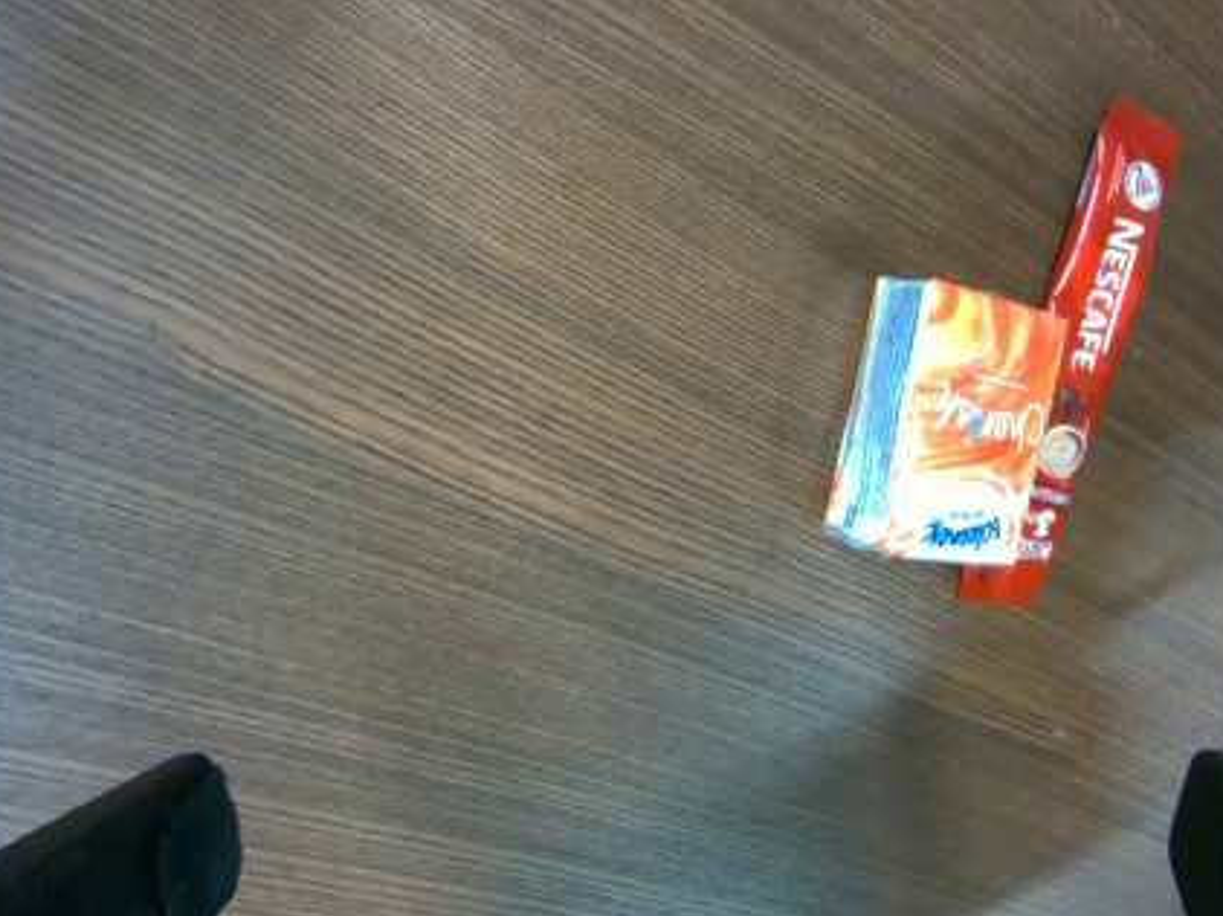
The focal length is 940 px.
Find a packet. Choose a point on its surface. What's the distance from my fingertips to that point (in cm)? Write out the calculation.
Where the fingertips would meet: pixel (696, 804), depth ~ 9.5 cm
Packet: pixel (957, 366), depth ~ 24.7 cm
Forward = object depth - fingertip depth = 24.7 - 9.5 = 15.2 cm
Right of the fingertips ~ 6.7 cm
Down from the fingertips ~ -6.1 cm
Total distance = sqrt(forward**2 + right**2 + down**2) = sqrt(15.2**2 + 6.7**2 + (-6.1)**2) = 17.7 cm
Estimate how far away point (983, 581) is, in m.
0.297
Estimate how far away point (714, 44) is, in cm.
23.9
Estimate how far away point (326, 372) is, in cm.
21.9
